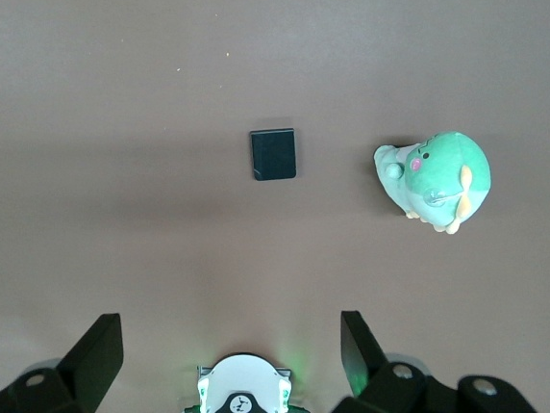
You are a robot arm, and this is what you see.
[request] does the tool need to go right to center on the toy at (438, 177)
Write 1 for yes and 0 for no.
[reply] 1
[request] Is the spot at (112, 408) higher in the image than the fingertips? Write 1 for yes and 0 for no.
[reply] 0
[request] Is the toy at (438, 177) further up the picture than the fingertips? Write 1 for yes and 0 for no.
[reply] 1
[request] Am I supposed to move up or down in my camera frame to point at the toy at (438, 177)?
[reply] up
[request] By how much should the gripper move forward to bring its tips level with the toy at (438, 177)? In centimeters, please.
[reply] roughly 30 centimetres
